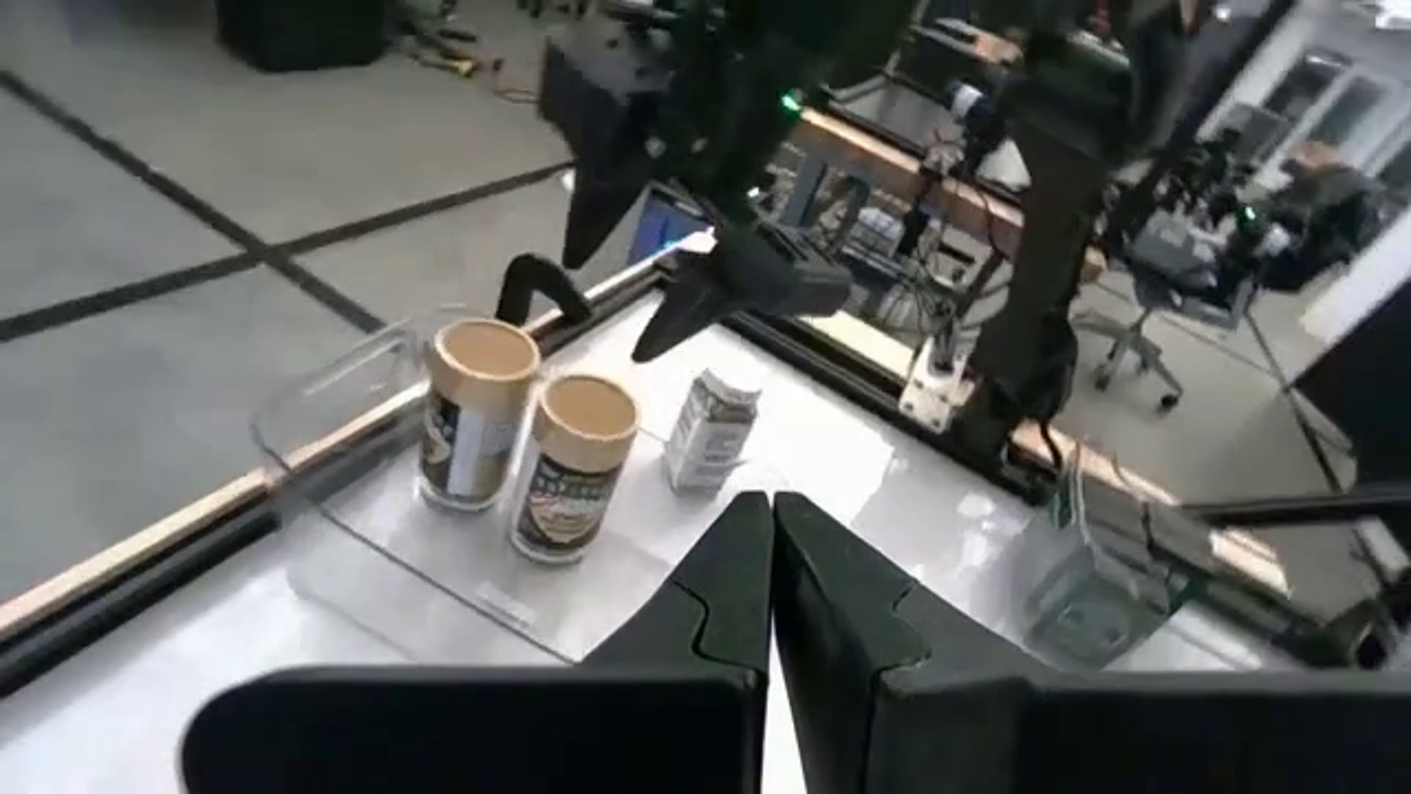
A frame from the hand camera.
1. Does the white-lidded jar measure wider than 0.99 inches across? (Y/N)
Y.
2. Which sits further from the lens, the white-lidded jar or the bin?
The white-lidded jar.
3. How far is the bin at (329, 508) away from the white-lidded jar at (713, 426)?
9.9 inches.
